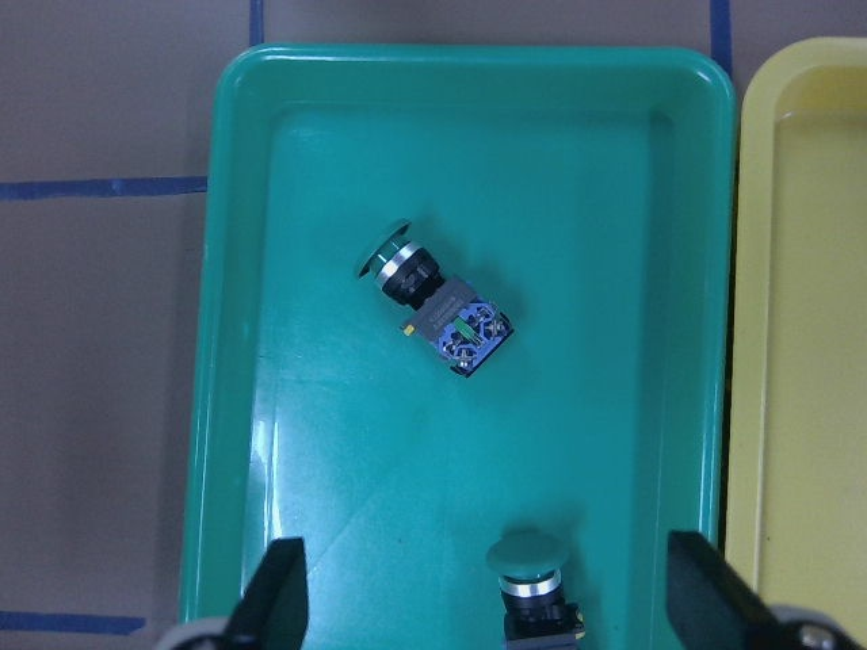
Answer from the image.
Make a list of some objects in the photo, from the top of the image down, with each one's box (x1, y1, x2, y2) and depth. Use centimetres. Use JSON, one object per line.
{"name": "yellow plastic tray", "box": [726, 38, 867, 639], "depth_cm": 30.3}
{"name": "green plastic tray", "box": [182, 45, 734, 650], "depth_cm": 31.8}
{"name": "green push button switch", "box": [486, 532, 569, 581], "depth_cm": 29.5}

